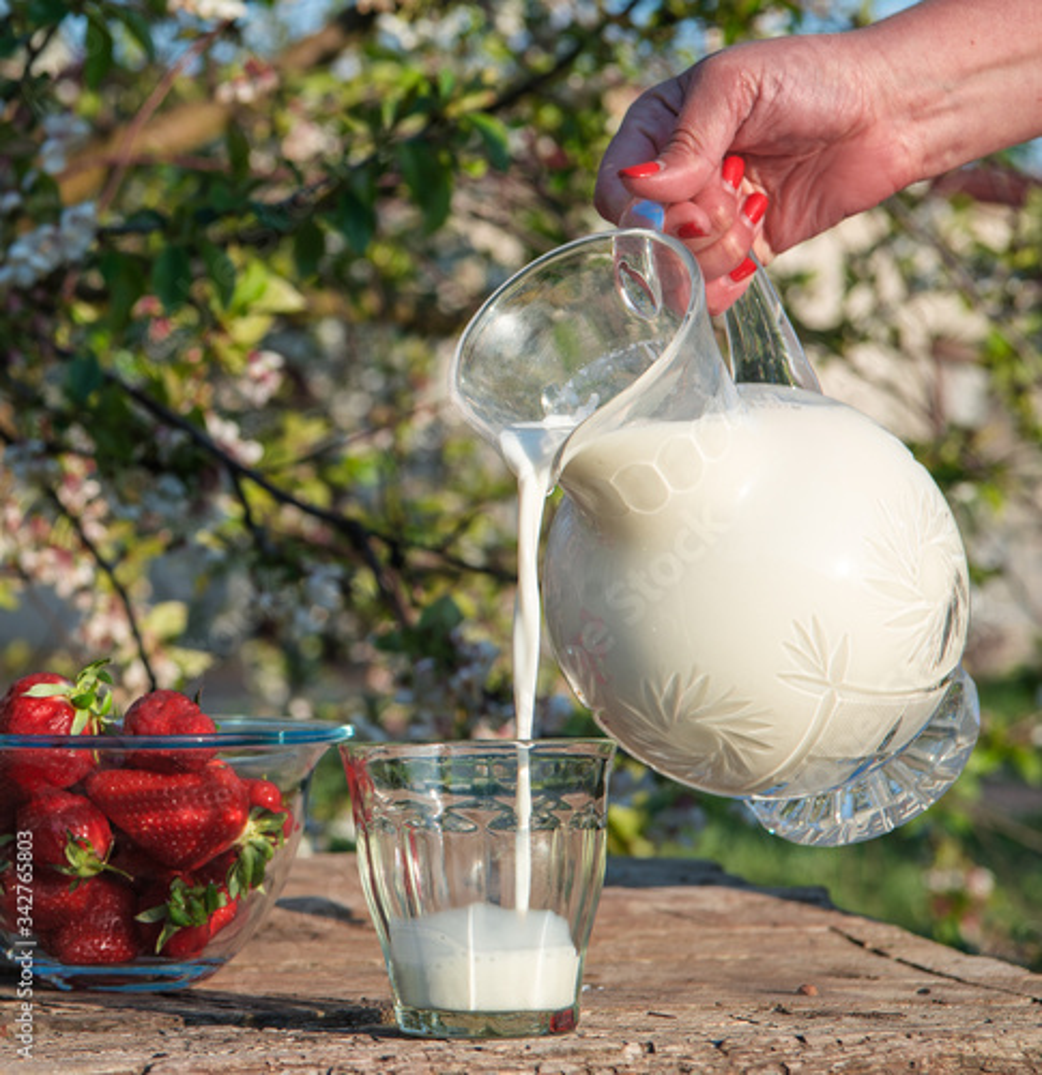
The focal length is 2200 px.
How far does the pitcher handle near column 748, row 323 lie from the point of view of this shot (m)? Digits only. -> 0.777
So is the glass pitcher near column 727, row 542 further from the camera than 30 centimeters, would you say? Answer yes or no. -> yes
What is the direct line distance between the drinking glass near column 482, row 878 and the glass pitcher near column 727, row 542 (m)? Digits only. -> 0.127
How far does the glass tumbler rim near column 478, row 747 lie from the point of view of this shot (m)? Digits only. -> 0.661
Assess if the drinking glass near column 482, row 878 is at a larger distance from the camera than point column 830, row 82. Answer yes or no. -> no
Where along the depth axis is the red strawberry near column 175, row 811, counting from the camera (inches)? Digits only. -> 27.6
